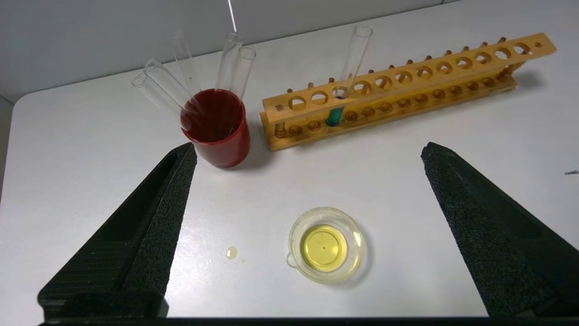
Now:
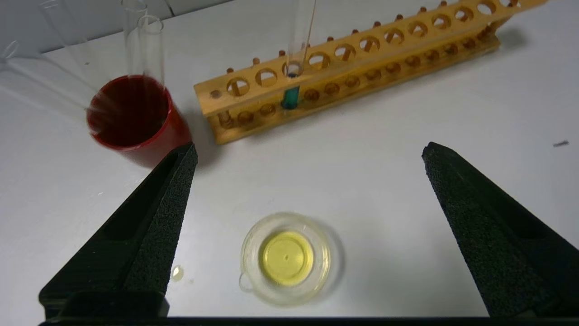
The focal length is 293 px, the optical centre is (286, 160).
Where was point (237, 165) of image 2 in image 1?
[286, 168]
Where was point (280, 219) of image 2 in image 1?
[320, 214]
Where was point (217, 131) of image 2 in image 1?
[271, 139]
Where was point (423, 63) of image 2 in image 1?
[448, 96]
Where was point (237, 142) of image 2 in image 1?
[287, 150]
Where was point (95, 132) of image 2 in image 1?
[185, 128]
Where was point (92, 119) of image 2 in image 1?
[184, 118]
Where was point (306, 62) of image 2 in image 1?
[352, 88]
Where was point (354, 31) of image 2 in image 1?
[391, 66]
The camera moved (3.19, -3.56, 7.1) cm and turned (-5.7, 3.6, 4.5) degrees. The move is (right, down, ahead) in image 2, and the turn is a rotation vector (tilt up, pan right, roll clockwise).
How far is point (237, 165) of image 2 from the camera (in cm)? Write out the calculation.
Same point in image 1: (286, 168)
Lens distortion: small
Corrected for the turn = (286, 168) rotated by (5.7, -3.6, -4.5) degrees = (267, 140)
Shift in x = 267 - 237 = 30 px
Pixels from centre = 267 - 286 = -19 px
Depth = (focal length * move right - pixels from centre * move ahead) / shift = (293 * 3.19 - (-19) * 7.1) / 30 = (934.67 - (-134.9)) / 30 = 1069.57 / 30 = 35.7 cm
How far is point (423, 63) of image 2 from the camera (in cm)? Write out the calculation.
Same point in image 1: (448, 96)
Lens distortion: small
Corrected for the turn = (448, 96) rotated by (5.7, -3.6, -4.5) degrees = (422, 55)
Shift in y = 55 - 63 = -8 px, too small to triangulate
Depth: about 39.6 cm
